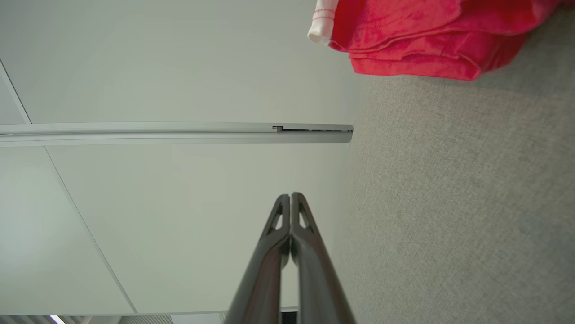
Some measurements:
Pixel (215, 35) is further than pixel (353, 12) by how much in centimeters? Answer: 35.6 cm.
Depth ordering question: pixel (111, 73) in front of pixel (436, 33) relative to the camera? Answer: No.
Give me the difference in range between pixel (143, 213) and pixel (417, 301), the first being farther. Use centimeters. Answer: 54.7 cm.
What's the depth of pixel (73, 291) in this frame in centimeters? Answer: 87.8 cm.
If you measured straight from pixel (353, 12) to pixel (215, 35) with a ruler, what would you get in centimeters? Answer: 47.3 cm.
